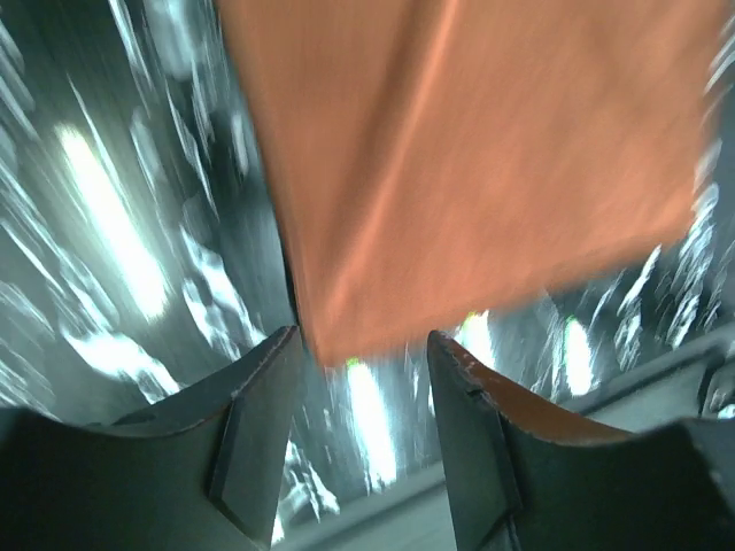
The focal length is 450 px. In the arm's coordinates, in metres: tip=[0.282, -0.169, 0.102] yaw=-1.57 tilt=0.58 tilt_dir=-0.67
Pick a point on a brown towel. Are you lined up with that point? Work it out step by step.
Brown towel: pixel (471, 154)
Where the gripper would land: (297, 247)
Gap right in the picture ≈ 0.096 m
Gap up in the picture ≈ 0.042 m
Picture right, in the arm's axes = (cos(yaw), sin(yaw)) = (cos(-1.57), sin(-1.57)) = (0.001, -1.000)
Picture up, in the arm's axes = (-sin(yaw), cos(yaw)) = (1.000, 0.001)
Move = gap right × picture right + gap up × picture up = 0.096 × (0.001, -1.000) + 0.042 × (1.000, 0.001) = (0.042, -0.096) m
Target = tip + move = (0.282, -0.169) + (0.042, -0.096) = (0.324, -0.265) m
Distance to move = √(0.042² + (-0.096)²) = 0.105 m
Lined up (within 0.02 m)? 0.105 ≥ 0.02, so no
